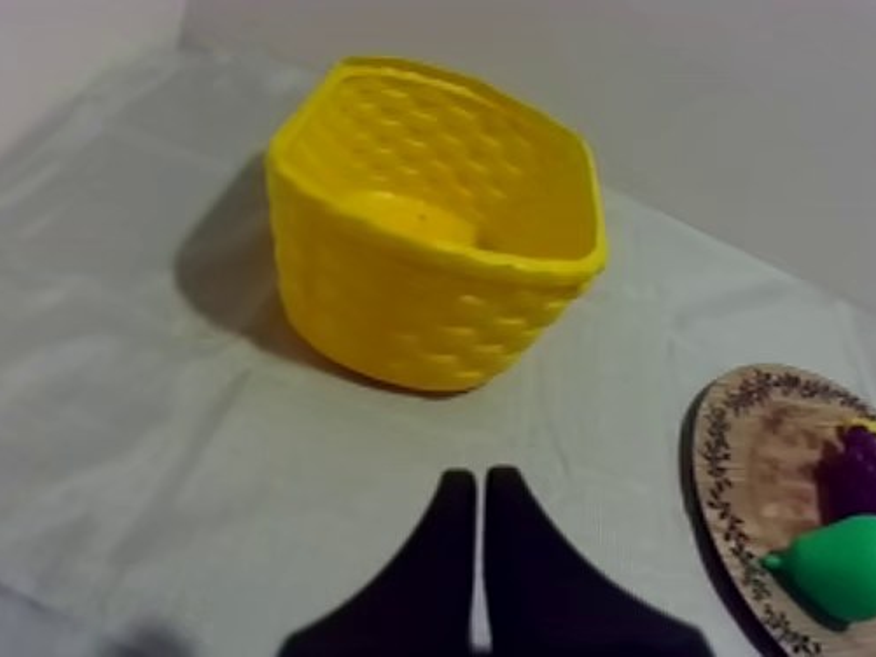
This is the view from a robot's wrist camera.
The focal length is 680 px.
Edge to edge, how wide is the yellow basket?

0.173 metres.

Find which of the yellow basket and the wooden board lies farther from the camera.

The wooden board.

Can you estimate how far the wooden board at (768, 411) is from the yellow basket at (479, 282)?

0.285 metres.

